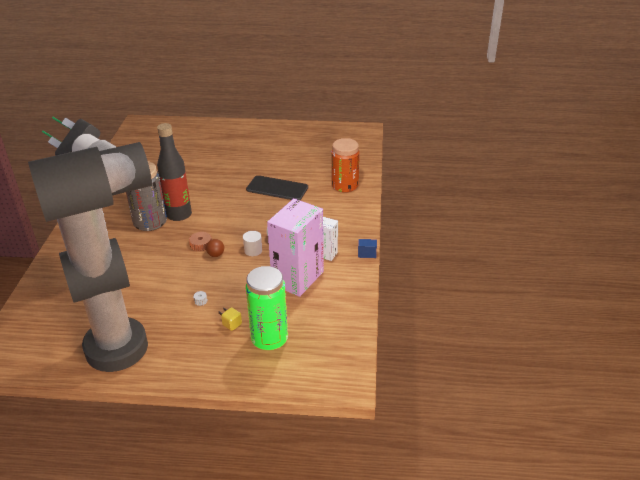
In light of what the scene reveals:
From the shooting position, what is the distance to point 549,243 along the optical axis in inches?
105.10

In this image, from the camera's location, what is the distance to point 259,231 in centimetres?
155.4

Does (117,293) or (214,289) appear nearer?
(117,293)

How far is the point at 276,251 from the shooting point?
4.406 feet

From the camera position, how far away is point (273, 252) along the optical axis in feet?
4.428

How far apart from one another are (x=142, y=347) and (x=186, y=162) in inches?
26.70

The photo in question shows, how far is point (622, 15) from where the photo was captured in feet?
15.066

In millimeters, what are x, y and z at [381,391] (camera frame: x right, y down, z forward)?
(190, 467, 2104)

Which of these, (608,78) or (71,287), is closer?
(71,287)

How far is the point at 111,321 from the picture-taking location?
3.892 feet

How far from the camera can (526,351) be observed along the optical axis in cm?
222.7

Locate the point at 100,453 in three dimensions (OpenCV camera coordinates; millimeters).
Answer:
(-624, 607, 1939)

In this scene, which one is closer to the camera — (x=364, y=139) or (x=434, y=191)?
(x=364, y=139)

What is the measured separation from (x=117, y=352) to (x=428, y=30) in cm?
371.1

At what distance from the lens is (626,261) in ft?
8.462

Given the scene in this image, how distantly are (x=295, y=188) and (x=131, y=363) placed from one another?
63.0 centimetres

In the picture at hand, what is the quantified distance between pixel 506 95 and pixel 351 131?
2.043 meters
